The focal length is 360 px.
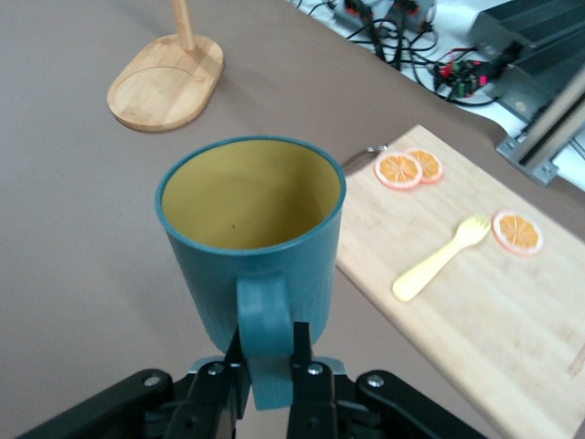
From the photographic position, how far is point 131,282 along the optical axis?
0.368m

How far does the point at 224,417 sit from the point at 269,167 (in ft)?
0.393

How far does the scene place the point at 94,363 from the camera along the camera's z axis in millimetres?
326

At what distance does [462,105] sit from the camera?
559mm

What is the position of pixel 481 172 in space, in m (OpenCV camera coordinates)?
(0.241, -0.066, 0.458)

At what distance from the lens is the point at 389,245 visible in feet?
1.288

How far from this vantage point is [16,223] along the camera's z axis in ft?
1.294

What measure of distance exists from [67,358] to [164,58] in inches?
17.31

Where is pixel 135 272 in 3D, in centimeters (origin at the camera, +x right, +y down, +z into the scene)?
(-16.9, 5.2, 37.5)

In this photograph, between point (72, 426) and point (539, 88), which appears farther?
point (539, 88)

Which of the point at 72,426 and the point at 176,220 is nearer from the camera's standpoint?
the point at 72,426

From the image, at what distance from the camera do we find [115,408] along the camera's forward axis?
98 millimetres

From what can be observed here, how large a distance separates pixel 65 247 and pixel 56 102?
24.2 centimetres

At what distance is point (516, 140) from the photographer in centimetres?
50.1

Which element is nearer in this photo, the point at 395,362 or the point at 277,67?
the point at 395,362

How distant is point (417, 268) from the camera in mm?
374

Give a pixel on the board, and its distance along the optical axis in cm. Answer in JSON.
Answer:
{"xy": [475, 302], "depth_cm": 36.4}

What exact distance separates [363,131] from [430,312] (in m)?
0.269
